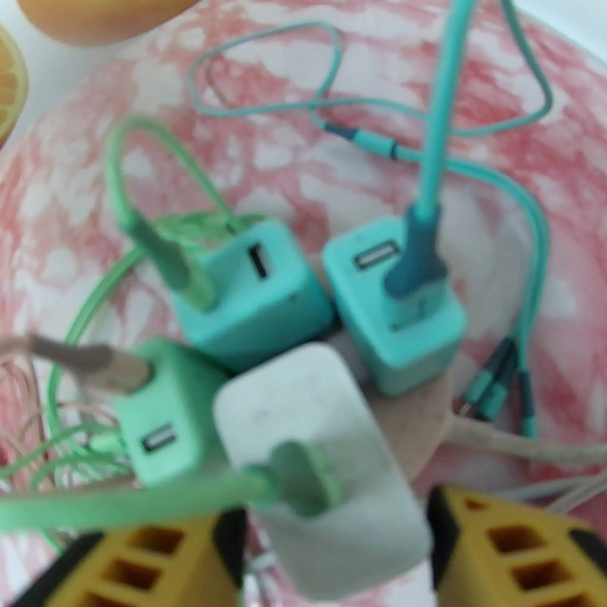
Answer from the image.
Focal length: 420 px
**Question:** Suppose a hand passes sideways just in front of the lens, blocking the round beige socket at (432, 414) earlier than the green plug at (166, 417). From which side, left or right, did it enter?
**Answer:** Right.

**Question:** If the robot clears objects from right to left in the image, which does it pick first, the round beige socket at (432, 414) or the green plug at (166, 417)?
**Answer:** The round beige socket.

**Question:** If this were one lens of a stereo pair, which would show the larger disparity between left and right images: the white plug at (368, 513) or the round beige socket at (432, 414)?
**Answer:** The white plug.

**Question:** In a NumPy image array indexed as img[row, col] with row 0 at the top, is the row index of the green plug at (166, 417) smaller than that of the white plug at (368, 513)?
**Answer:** Yes.

